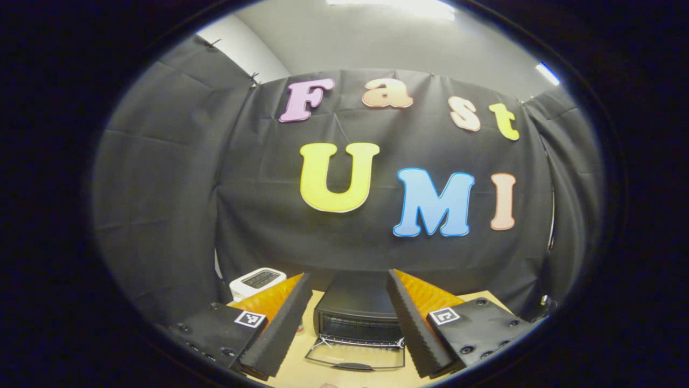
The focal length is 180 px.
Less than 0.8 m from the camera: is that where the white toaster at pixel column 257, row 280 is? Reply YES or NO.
YES.
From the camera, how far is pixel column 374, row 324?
31.2 cm.
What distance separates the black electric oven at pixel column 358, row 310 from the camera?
35.9 cm.
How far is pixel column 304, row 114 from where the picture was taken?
77.3 cm.
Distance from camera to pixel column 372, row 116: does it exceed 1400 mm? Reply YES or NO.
NO.
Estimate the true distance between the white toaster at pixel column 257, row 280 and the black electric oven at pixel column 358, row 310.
37.8 cm.
